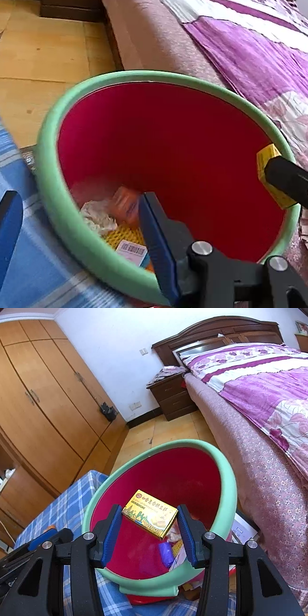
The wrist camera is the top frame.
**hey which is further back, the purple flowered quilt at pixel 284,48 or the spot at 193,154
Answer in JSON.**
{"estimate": "purple flowered quilt at pixel 284,48"}

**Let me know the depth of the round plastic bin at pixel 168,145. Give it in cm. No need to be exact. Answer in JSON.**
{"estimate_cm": 37}

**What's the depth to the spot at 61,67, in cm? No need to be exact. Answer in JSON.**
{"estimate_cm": 121}

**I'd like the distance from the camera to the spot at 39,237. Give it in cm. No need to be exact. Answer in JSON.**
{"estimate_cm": 17}

